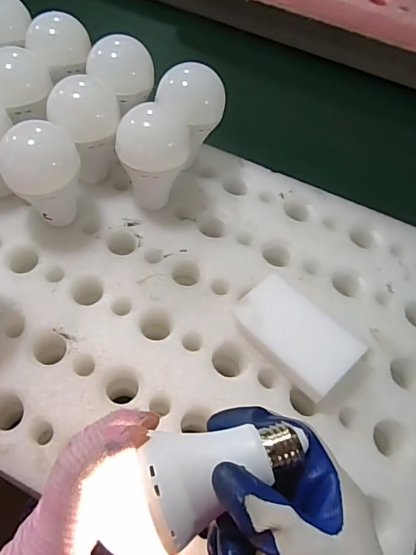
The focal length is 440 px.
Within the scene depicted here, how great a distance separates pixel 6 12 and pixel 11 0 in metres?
0.016

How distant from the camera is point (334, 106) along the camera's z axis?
825 mm

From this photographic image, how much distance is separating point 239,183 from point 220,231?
6.7 cm

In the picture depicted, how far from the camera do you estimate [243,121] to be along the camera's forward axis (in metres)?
0.858

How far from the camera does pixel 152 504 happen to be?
8.44 inches

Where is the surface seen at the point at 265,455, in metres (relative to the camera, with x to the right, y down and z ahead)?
(0.030, 0.096, 0.237)

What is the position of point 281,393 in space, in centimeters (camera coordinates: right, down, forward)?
(5.9, 9.5, 36.3)

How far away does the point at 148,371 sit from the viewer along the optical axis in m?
0.356

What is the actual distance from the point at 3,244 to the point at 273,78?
23.90 inches

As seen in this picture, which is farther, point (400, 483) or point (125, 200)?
point (125, 200)

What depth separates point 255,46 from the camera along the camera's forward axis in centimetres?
77.9

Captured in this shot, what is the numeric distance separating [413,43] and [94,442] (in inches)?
25.78

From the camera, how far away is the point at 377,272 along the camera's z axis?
432mm

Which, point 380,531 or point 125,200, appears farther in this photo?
point 125,200

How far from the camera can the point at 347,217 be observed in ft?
1.534

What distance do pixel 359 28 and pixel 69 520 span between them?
2.254 feet

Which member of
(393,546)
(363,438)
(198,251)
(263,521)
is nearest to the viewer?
(263,521)

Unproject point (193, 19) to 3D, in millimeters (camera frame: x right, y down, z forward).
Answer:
(-27, -431, 751)

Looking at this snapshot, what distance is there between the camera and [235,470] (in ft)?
0.734

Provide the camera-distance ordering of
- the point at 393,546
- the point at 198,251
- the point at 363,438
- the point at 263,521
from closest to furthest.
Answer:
1. the point at 263,521
2. the point at 393,546
3. the point at 363,438
4. the point at 198,251

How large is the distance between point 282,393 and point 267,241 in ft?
0.491

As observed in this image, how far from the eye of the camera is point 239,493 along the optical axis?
0.213 meters

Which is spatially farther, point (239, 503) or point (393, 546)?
point (393, 546)
